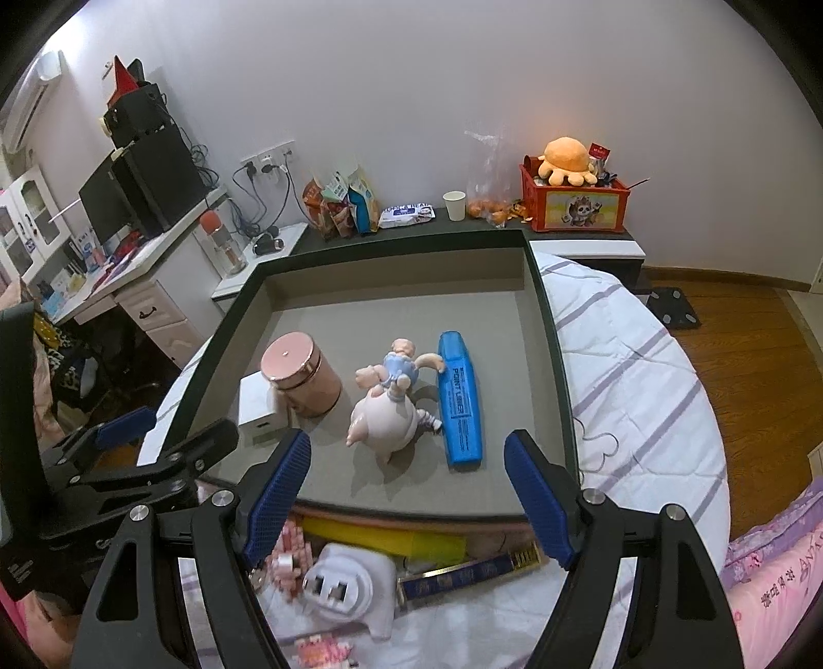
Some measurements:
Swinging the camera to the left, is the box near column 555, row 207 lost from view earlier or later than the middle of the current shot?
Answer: earlier
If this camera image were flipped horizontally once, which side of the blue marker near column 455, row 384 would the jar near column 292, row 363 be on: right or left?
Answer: right
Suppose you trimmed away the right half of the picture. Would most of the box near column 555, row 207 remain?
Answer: no
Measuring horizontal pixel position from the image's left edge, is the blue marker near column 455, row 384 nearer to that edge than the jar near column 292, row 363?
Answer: no
